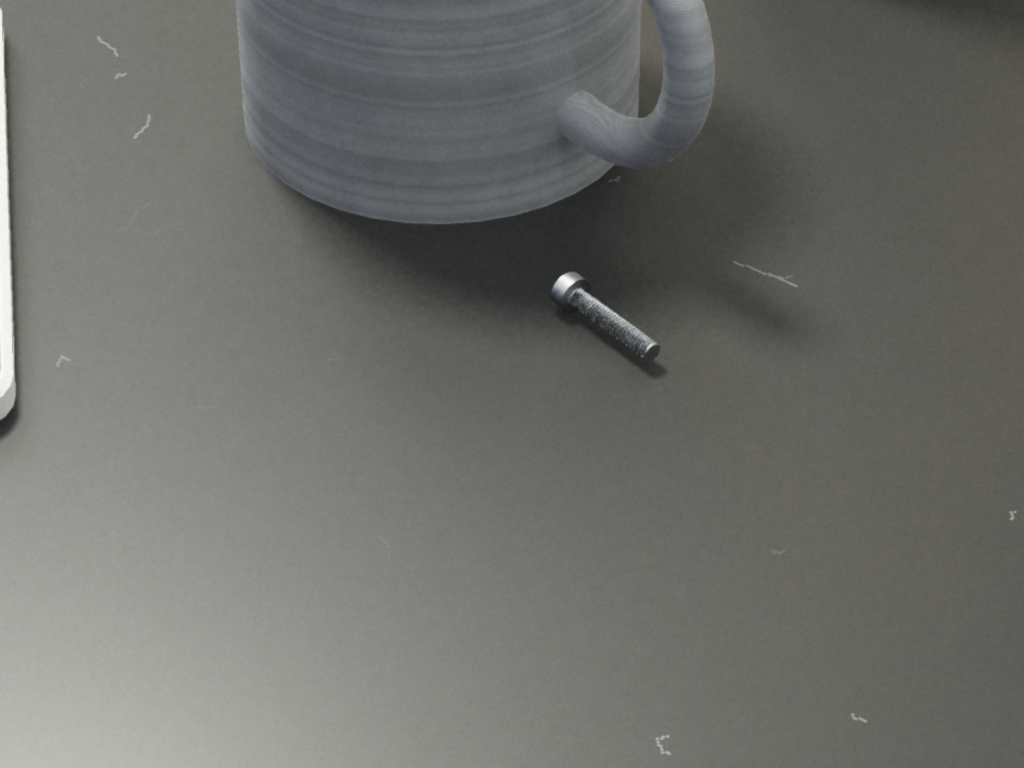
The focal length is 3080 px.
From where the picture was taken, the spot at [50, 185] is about 64.0 cm away.
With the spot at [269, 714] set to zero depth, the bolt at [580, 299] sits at 8.2 cm.
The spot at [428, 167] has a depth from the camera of 62.0 cm.
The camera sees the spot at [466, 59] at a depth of 60.4 cm.
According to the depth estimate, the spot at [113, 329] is 60.1 cm from the camera.
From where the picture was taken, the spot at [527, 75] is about 61.1 cm away.
